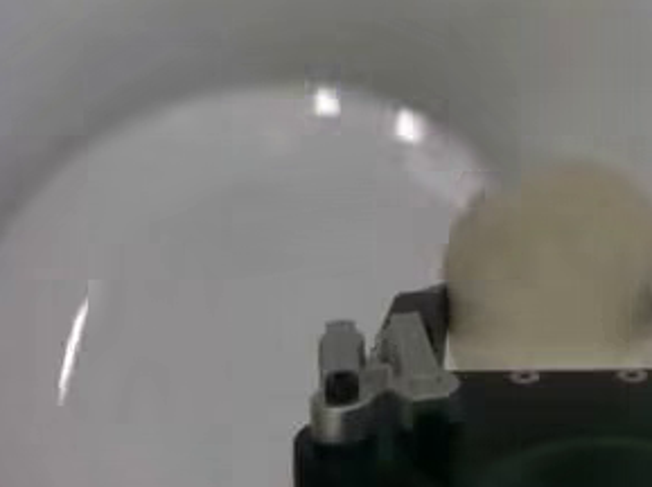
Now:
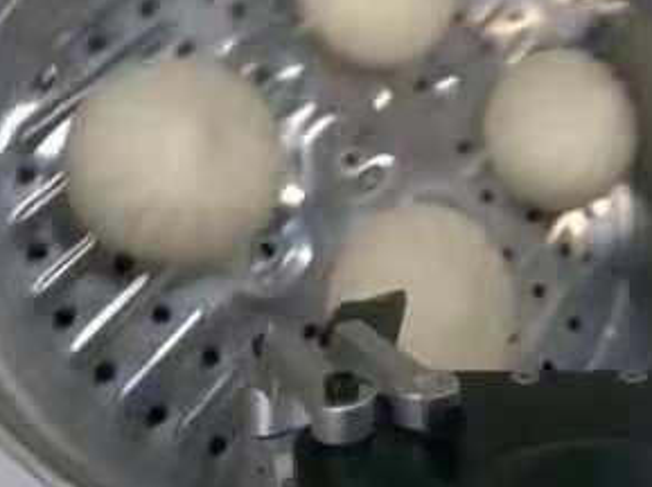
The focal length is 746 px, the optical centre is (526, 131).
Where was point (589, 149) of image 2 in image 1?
out of view
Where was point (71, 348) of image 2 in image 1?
out of view
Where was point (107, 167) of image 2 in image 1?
out of view
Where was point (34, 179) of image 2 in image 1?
out of view
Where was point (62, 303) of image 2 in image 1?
out of view
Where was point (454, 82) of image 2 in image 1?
out of view
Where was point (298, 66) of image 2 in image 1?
out of view
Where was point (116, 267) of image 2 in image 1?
out of view
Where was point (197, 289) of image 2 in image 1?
out of view
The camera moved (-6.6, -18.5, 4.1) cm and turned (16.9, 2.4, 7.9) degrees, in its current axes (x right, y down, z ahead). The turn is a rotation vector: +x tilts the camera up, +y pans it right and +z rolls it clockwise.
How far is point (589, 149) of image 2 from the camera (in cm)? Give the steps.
Same point in image 1: out of view, so can't triangulate
Depth by eye ≈ 32.1 cm
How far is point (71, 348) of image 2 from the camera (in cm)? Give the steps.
Same point in image 1: out of view, so can't triangulate
Depth by eye ≈ 25.2 cm
